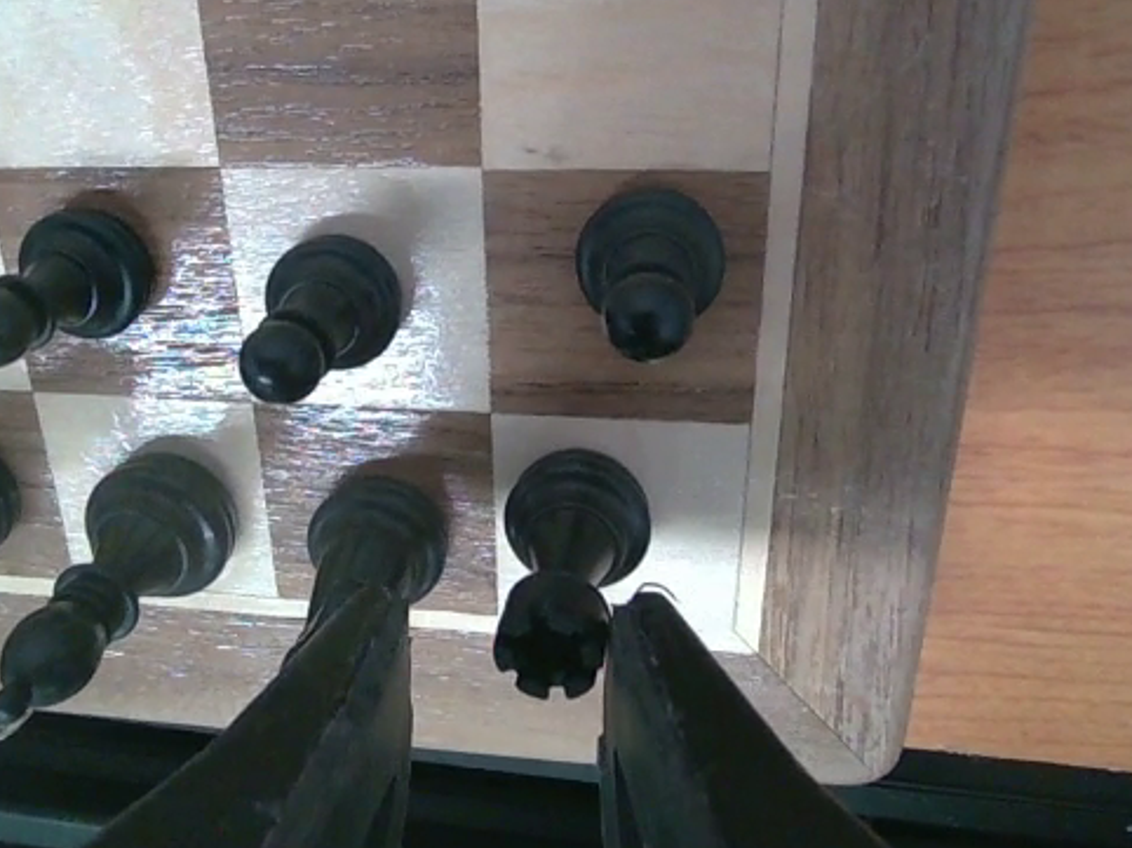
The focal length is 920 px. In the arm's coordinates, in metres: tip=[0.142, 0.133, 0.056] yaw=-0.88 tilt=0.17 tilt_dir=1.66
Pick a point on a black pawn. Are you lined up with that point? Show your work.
Black pawn: at (85, 283)
Where the gripper would land: (516, 643)
Offset right in the picture ≈ -0.051 m
Offset up in the picture ≈ 0.032 m
Picture right, in the arm's axes = (cos(yaw), sin(yaw)) = (cos(-0.88), sin(-0.88)) = (0.637, -0.771)
Picture up, in the arm's axes = (-sin(yaw), cos(yaw)) = (0.771, 0.637)
Move = offset right * picture right + offset up * picture up = -0.051 * (0.637, -0.771) + 0.032 * (0.771, 0.637) = (-0.008, 0.060) m
Target = tip + move = (0.142, 0.133) + (-0.008, 0.060) = (0.134, 0.193) m
Distance to move = sqrt((-0.008)^2 + 0.060^2) = 0.061 m
Lined up (within 0.02 m)? 0.061 >= 0.02, so no
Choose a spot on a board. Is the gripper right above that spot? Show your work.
Board: at (419, 3)
Where the gripper would land: (516, 643)
Offset right in the picture ≈ -0.014 m
Offset up in the picture ≈ 0.062 m
Picture right, in the arm's axes = (cos(yaw), sin(yaw)) = (cos(-0.88), sin(-0.88)) = (0.637, -0.771)
Picture up, in the arm's axes = (-sin(yaw), cos(yaw)) = (0.771, 0.637)
Move = offset right * picture right + offset up * picture up = -0.014 * (0.637, -0.771) + 0.062 * (0.771, 0.637) = (0.039, 0.050) m
Target = tip + move = (0.142, 0.133) + (0.039, 0.050) = (0.181, 0.183) m
Distance to move = sqrt(0.039^2 + 0.050^2) = 0.063 m
Lined up (within 0.02 m)? 0.063 >= 0.02, so no
